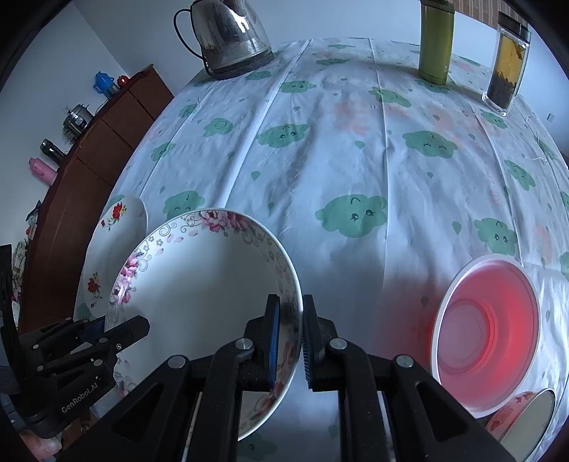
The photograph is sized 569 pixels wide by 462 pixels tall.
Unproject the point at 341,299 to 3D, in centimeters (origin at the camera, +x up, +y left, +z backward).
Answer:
(-4.3, -4.3, -16.8)

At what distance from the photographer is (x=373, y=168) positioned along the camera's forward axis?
20.4cm

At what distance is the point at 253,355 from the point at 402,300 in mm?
133

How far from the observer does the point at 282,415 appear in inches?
5.56

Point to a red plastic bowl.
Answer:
(487, 331)

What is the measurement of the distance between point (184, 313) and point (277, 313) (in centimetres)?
9.5

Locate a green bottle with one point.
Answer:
[436, 43]

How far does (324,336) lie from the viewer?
0.08m

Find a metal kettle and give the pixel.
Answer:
(231, 36)

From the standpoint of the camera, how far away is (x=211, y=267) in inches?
6.37

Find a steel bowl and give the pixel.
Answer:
(541,416)

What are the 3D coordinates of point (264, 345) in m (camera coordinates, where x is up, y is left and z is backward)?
(-0.039, 0.009, -0.079)

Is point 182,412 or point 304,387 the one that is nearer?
point 182,412

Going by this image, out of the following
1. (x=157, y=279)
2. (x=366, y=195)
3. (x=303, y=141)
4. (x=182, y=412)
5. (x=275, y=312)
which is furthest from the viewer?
(x=303, y=141)

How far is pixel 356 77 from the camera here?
275 mm

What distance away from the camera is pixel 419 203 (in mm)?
179

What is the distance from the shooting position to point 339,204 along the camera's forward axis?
198mm

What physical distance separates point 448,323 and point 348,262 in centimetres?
10.6

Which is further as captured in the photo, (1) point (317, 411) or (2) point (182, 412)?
(1) point (317, 411)

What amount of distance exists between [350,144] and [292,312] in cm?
19.7

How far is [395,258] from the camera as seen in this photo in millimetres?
168

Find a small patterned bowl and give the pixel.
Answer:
(505, 416)

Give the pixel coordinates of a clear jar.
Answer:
(507,60)
